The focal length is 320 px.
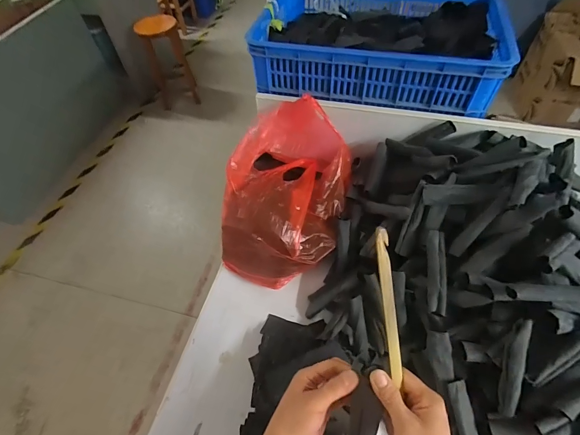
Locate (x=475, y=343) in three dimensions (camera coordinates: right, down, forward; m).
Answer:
(0.319, 0.216, 0.557)

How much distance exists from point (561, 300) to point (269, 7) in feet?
3.034

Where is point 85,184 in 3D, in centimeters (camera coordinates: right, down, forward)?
(-139.6, -22.9, 221.2)

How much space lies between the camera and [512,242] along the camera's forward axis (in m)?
0.556

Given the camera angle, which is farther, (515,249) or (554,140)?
(554,140)

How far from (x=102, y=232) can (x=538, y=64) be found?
3063mm

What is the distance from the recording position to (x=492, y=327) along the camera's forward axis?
21.15 inches

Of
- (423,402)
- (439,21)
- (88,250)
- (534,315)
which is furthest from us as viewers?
(88,250)

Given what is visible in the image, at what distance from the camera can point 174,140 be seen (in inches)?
88.43

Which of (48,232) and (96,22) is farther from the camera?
(96,22)

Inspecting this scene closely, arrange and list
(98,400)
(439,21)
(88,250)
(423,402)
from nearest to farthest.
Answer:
(423,402) < (439,21) < (98,400) < (88,250)

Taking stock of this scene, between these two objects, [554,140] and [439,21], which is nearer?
[554,140]

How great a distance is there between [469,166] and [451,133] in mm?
150

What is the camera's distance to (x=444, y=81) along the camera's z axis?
2.366ft

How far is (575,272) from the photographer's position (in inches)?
19.94

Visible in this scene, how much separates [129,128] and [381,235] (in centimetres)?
260.4

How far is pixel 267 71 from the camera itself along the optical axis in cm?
81.0

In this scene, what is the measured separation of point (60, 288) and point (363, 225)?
1871mm

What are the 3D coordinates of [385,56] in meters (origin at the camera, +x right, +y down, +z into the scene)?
(0.213, -0.361, 0.724)

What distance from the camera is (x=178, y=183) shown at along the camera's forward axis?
2.099 m

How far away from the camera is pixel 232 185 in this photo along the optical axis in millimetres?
752

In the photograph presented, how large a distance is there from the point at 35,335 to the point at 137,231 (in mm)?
732

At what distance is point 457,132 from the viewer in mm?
742
